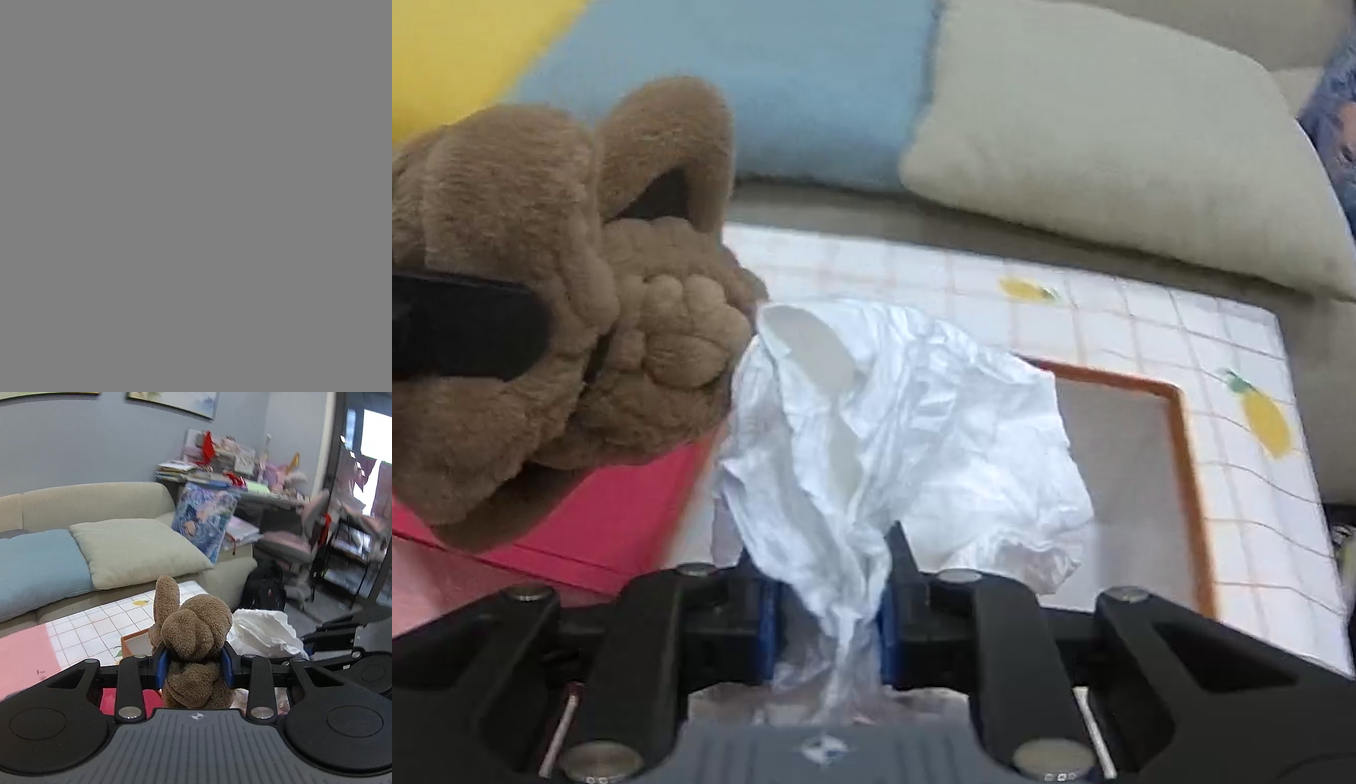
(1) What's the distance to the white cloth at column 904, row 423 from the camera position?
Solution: About 0.125 m
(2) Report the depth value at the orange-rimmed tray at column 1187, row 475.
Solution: About 0.330 m
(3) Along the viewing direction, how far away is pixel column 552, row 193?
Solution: About 0.127 m
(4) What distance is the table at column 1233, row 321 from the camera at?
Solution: About 0.617 m
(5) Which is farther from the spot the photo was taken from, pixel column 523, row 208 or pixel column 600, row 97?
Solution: Pixel column 600, row 97
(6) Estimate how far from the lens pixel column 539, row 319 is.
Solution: About 0.130 m
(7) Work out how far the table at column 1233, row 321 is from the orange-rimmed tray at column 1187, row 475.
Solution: About 0.347 m
